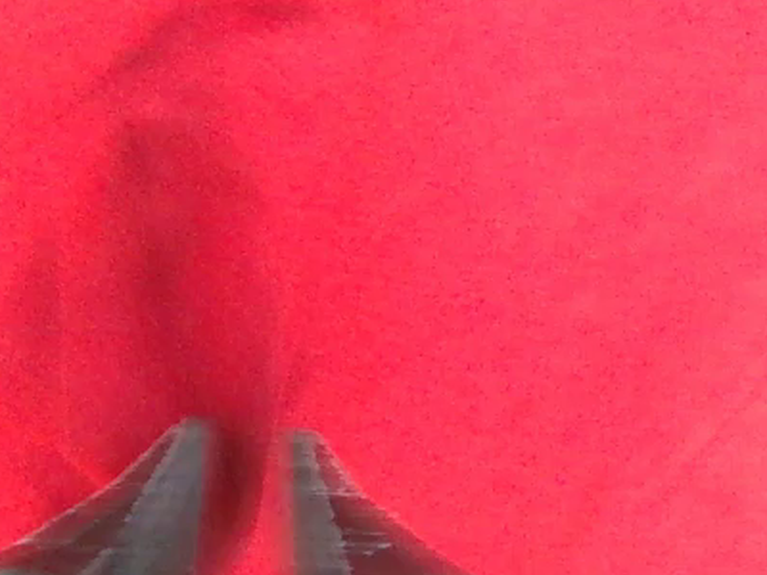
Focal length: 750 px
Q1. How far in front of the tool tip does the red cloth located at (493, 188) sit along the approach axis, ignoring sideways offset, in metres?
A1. 0.098 metres

